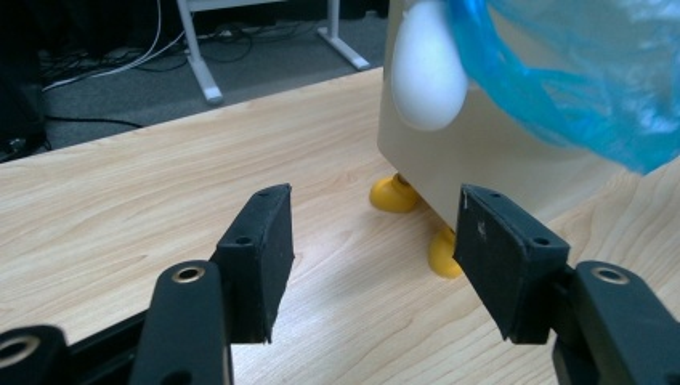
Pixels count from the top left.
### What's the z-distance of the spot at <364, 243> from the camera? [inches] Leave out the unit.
12.3

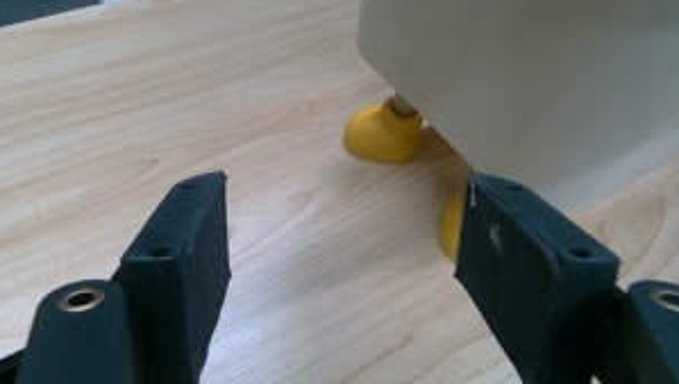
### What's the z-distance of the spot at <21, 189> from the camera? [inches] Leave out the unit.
10.0

